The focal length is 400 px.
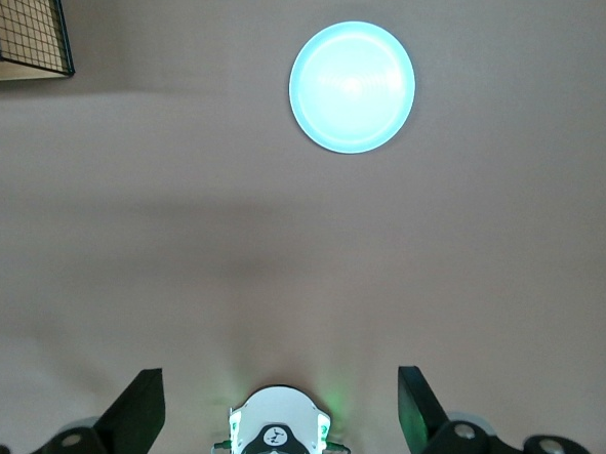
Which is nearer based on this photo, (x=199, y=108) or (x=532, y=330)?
(x=199, y=108)

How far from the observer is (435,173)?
24.76 inches

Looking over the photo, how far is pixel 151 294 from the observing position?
2.253 ft

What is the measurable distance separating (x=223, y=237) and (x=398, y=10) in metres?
0.436

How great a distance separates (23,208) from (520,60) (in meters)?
0.816

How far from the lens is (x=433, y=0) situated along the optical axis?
0.567 meters

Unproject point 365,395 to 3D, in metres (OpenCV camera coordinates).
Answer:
(0.117, 0.314, 0.733)

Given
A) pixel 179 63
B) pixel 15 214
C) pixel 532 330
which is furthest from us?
pixel 532 330

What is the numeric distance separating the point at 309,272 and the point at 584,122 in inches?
19.39

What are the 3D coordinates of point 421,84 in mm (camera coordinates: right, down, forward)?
(180, -215, 596)

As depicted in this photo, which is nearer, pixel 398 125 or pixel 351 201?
pixel 398 125

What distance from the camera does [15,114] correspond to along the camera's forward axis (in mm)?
613

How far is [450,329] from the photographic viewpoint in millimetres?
697

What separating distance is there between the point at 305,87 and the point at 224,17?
153 mm

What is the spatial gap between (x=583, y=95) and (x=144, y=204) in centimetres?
70.6

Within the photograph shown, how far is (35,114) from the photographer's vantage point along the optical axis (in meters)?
0.612

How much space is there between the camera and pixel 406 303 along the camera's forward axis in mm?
685

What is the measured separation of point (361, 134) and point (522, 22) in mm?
281

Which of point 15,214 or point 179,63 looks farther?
point 15,214

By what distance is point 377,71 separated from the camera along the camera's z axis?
0.586m

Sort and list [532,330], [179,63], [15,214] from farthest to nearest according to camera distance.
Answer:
1. [532,330]
2. [15,214]
3. [179,63]

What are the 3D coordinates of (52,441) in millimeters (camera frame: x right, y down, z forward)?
(-66, 56, 104)

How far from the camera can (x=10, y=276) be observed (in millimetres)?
681
